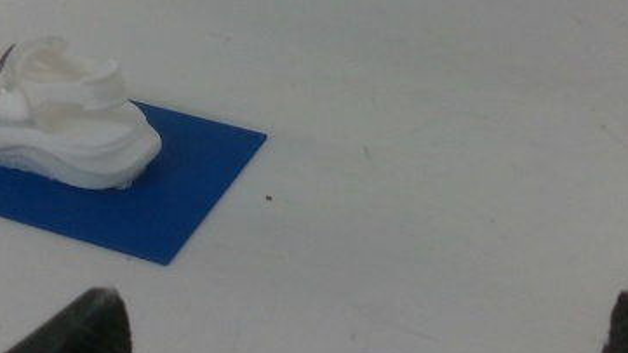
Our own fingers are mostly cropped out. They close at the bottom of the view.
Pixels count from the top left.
fingertip plane to the shoe at (35,124)	215 mm
the shoe at (35,124) horizontal offset from tool tip	133 mm left
